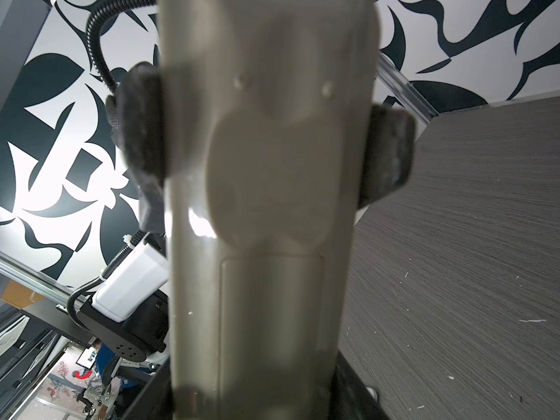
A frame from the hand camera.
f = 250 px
Let me know the depth of point (98, 167). A rough figure will do. Tell me briefly.
Answer:
Point (98, 167) is at a depth of 62 centimetres.
How far does point (98, 142) lie from the point of view of this shot? A rough figure will do. Answer in a sentence.
Answer:
In this image, the depth of point (98, 142) is roughly 61 centimetres.
Say the depth of point (195, 59). A rough figure will do. Answer in a sentence.
Answer:
The distance between the camera and point (195, 59) comes out to 5 centimetres.
